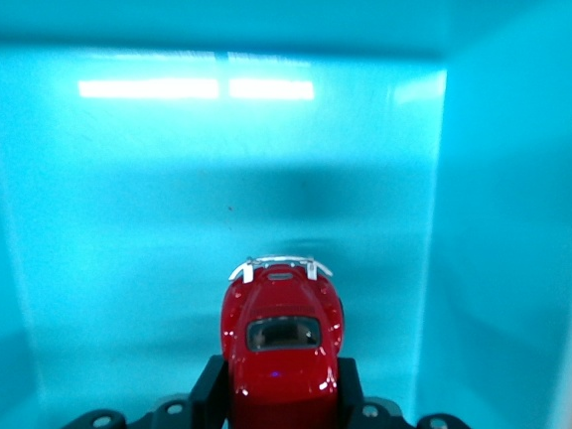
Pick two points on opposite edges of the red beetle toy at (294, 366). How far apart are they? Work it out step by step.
Actual span ≈ 3.6 cm
Endpoints: (227, 366), (338, 366)
Span in pixels = 338 − 227 = 111 px
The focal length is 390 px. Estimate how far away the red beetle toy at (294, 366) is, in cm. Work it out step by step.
Distance from the camera = focal length × actual span ÷ span in pixels = 390 × 3.6 ÷ 111 = 12.6 cm
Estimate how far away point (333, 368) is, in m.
0.124
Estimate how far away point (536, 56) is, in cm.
13.7
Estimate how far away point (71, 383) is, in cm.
21.2
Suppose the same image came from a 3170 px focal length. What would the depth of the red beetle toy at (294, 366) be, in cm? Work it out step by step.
Distance from the camera = focal length × actual span ÷ span in pixels = 3170 × 3.6 ÷ 111 = 102.8 cm
